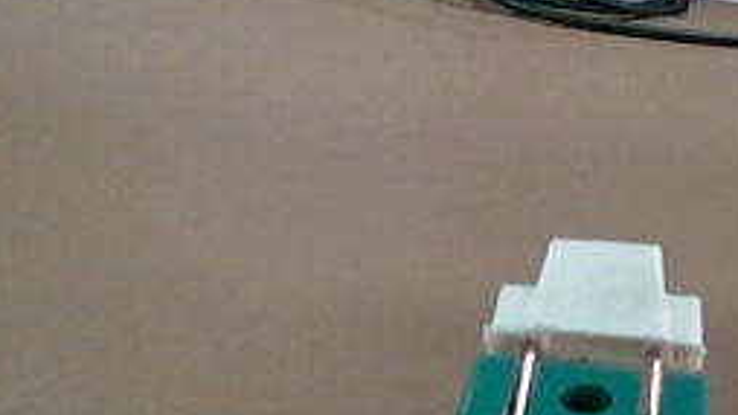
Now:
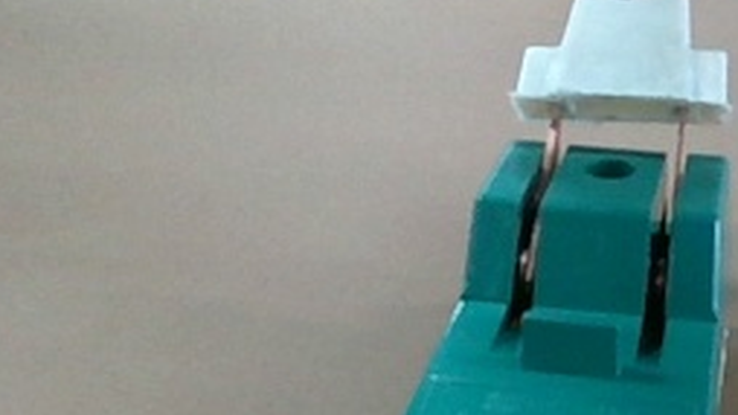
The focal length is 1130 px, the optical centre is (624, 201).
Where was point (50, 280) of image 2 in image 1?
out of view
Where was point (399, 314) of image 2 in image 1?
out of view
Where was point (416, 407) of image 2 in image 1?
out of view
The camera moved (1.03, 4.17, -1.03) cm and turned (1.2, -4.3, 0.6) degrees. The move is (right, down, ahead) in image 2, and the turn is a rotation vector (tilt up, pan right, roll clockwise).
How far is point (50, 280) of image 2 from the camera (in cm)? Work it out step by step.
Same point in image 1: out of view, so can't triangulate
Depth ≈ 25.4 cm
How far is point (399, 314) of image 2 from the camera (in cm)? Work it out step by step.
Same point in image 1: out of view, so can't triangulate
Depth ≈ 24.6 cm
